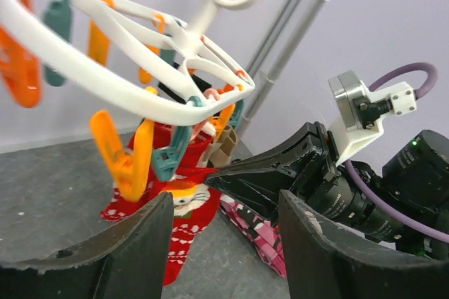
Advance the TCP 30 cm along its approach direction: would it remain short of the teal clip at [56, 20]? No
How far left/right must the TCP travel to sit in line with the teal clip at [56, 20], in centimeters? Best guess: 12.1 cm left.
